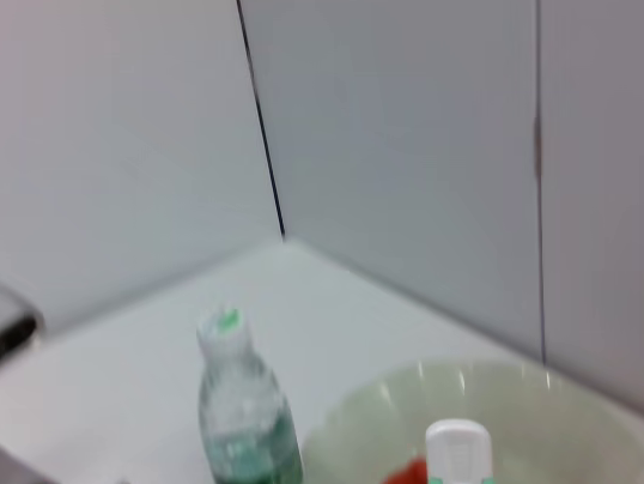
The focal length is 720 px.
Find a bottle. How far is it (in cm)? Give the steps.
Location: (244, 413)
Opposite edges: (201, 433), (290, 414)
Apparent size = sqrt((290 - 201)^2 + (433 - 414)^2) = 91 px
True size ≈ 5.7 cm
Distance = focal length * true size / apparent size = 720 * 5.7 / 91 = 45.1 cm
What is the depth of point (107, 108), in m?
0.790
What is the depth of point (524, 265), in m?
0.607
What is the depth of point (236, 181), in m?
0.892
